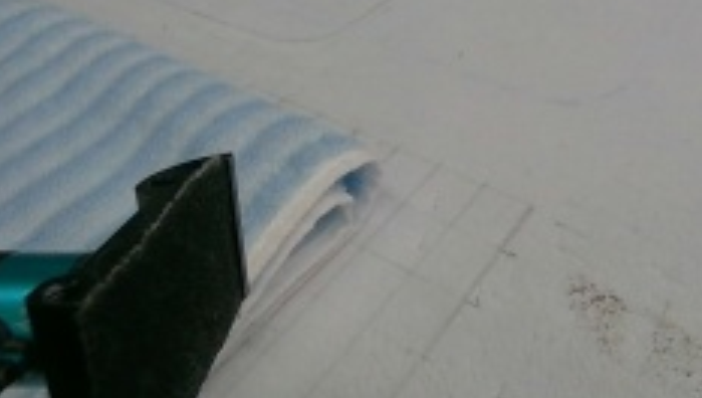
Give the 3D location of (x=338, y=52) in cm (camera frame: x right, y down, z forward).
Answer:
(-0.5, -6.9, 30.8)

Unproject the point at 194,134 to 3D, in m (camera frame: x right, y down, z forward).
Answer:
(-0.051, -0.022, 0.227)

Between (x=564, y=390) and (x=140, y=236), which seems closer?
(x=140, y=236)

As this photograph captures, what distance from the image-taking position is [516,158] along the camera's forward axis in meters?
0.247

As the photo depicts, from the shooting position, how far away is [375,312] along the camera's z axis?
0.203m

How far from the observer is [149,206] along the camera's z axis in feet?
0.284

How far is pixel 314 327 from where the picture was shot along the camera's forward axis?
0.201 meters

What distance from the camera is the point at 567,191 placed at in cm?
23.2

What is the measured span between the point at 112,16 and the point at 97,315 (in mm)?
311

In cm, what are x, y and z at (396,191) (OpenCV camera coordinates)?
(1.7, -0.3, 23.9)

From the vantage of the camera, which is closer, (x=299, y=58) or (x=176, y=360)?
(x=176, y=360)

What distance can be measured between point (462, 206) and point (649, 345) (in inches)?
3.05

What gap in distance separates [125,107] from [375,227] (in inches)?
3.95

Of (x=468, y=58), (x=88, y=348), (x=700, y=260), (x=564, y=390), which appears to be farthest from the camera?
(x=468, y=58)

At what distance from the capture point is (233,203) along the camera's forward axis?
104 mm

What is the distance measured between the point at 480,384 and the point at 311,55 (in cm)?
18.2

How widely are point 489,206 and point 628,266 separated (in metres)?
0.051

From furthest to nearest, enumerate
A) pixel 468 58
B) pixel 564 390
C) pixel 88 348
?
pixel 468 58, pixel 564 390, pixel 88 348

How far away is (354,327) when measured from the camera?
0.654 ft

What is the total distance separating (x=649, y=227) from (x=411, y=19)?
0.542 ft

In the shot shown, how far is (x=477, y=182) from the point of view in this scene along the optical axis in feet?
0.785

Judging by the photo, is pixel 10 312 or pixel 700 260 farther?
pixel 700 260

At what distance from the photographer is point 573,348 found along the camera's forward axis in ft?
0.612
